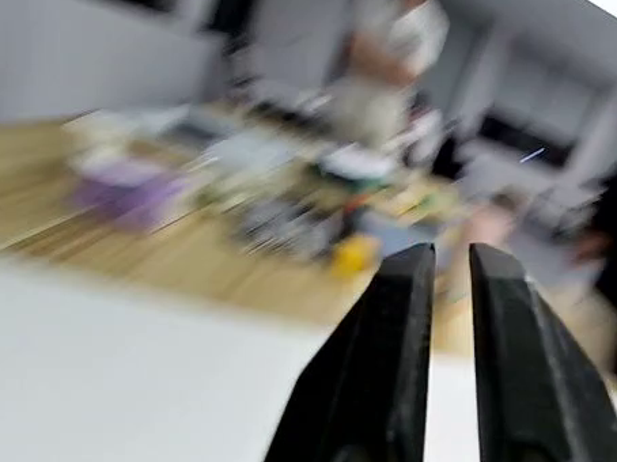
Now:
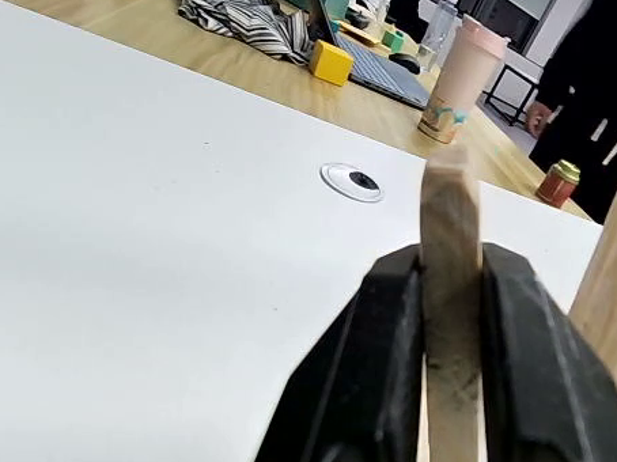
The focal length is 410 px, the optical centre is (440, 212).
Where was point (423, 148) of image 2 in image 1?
hidden
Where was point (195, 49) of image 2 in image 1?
[232, 272]
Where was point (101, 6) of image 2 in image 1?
[163, 248]
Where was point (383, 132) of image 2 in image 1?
hidden
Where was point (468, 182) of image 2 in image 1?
moved
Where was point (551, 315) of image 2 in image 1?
on the gripper
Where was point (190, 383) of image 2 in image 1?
out of view
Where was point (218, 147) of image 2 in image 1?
[221, 396]
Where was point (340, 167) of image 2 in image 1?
hidden
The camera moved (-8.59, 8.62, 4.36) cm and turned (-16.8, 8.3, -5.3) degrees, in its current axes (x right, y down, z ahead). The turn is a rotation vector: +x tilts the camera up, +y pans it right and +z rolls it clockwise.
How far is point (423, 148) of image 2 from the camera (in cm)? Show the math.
Same point in image 1: hidden, so can't triangulate
Estimated depth: about 63.5 cm
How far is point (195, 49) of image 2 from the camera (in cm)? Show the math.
Same point in image 1: (232, 272)
Lens distortion: small
Without the rotation = (232, 272) rotated by (16.8, -8.3, 5.3) degrees = (149, 126)
Parallax in y = 126 - 49 = 77 px
Pixels from centre = 126 - 212 = -86 px
Depth = (focal length * move down - pixels from centre * move ahead) / parallax = (410 * 8.62 - (-86) * 4.36) / 77 = (3534.2 - (-374.96)) / 77 = 3909.16 / 77 = 50.8 cm
